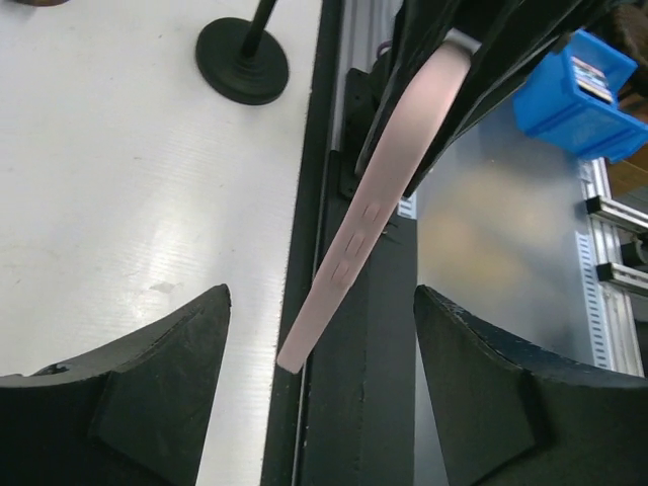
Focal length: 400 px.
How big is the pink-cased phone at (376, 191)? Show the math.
Real size ≈ 14.0 cm
Edge pixels: (280, 366), (457, 45)
Size in pixels = √((457 − 280)² + (366 − 45)²) = 367 px
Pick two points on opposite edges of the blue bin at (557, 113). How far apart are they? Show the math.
Real size ≈ 19.5 cm
Edge pixels: (562, 147), (620, 53)
Size in pixels = √((620 − 562)² + (147 − 53)²) = 110 px
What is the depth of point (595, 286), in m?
0.667
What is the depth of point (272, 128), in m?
0.473
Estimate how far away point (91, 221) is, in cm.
35.5
